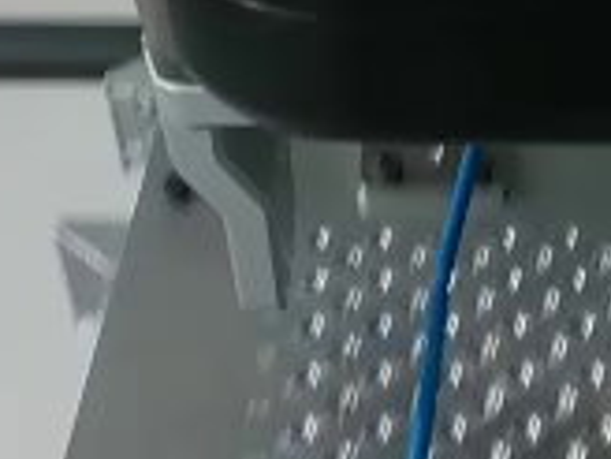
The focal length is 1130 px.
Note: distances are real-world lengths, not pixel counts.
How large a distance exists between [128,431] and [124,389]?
15 millimetres

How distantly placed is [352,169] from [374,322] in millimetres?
75

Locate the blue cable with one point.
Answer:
[430, 375]

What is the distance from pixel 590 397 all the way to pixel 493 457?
0.034 meters

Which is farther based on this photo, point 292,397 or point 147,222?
point 147,222

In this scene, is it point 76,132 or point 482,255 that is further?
point 76,132

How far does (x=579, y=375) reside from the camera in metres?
0.313

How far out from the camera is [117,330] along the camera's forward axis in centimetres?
33.9

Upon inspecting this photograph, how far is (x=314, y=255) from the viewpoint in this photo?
35.8 centimetres

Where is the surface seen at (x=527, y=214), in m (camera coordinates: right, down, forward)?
(0.073, -0.005, 0.368)

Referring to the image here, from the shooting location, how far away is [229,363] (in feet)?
1.069

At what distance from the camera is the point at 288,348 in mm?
328

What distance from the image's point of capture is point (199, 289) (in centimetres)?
35.0

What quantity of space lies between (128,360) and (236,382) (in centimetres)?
3.3

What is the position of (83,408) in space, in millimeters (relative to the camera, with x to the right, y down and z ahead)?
(-60, 49, 316)

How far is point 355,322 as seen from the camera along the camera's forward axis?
334 mm

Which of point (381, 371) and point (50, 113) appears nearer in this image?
point (381, 371)

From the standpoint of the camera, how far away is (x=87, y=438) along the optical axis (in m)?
0.308
